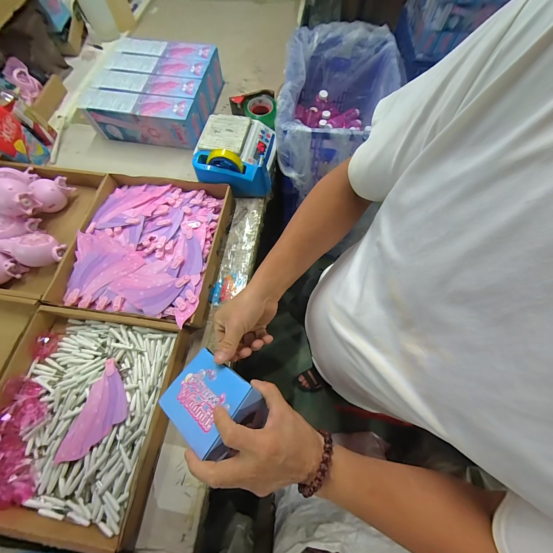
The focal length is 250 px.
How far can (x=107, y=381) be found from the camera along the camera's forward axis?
0.520 metres

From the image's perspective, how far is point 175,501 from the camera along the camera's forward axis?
471 mm

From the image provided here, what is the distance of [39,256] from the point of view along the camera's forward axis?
612 mm

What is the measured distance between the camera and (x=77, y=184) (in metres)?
0.731

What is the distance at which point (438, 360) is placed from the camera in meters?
0.214

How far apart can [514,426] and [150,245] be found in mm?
663

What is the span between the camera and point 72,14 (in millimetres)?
932

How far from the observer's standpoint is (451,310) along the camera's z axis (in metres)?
0.196

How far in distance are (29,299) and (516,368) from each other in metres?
0.827

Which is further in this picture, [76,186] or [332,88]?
[332,88]

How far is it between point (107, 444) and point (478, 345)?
0.630 m

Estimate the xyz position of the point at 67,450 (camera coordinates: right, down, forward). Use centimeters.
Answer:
(-40.8, 34.0, 48.3)

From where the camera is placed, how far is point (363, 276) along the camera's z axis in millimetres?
304

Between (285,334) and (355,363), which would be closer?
(355,363)

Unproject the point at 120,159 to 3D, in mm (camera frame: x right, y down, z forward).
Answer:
(-498, -376, 794)

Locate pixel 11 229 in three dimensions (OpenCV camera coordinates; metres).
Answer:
(-0.666, -0.117, 0.622)

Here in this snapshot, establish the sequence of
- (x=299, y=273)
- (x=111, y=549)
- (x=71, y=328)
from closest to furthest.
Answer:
(x=299, y=273)
(x=111, y=549)
(x=71, y=328)

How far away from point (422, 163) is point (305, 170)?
2.016 feet

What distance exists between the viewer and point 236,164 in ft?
2.139

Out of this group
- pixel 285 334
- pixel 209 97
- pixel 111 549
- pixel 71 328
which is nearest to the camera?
pixel 111 549

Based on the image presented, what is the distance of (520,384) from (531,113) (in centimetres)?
16.6

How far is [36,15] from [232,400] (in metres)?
1.358

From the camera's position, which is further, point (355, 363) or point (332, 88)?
point (332, 88)
